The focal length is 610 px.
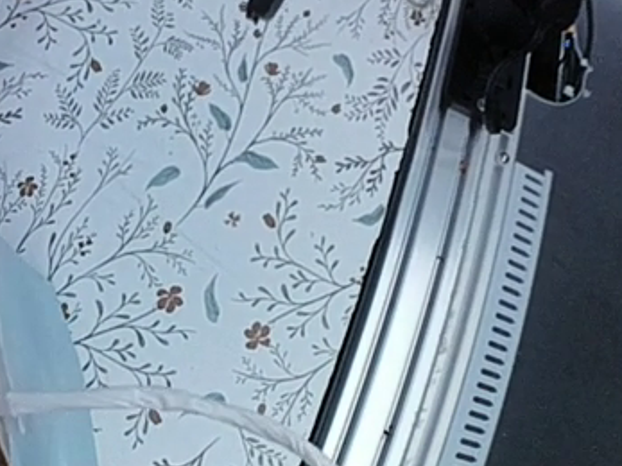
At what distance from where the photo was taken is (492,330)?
0.451 metres

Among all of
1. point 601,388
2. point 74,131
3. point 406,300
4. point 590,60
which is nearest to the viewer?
point 74,131

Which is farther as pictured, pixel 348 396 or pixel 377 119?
pixel 377 119

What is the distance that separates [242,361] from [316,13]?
0.907 feet

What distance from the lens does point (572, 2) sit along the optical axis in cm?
39.6

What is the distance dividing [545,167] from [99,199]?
14.28 inches

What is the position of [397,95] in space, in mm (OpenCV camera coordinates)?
(69, -108, 473)

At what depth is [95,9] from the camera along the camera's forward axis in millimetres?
420

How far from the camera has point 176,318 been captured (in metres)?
0.390

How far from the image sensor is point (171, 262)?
39.7 cm

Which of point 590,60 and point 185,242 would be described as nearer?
point 185,242

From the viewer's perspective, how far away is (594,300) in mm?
487

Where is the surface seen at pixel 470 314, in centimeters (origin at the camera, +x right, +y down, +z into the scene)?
(12.1, 6.1, 44.9)

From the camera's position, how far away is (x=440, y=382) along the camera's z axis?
430 mm

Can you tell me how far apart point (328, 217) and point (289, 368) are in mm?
109

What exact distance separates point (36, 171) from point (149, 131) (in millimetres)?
84

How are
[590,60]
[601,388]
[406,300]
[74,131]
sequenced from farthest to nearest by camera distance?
1. [590,60]
2. [601,388]
3. [406,300]
4. [74,131]

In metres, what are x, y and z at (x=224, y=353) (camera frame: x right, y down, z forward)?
(-0.056, 0.080, 0.394)

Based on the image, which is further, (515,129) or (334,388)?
(515,129)

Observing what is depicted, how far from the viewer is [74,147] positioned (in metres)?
0.394

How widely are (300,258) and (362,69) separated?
0.533 feet

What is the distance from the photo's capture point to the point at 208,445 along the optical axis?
0.378m

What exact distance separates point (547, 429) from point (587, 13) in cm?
39.4
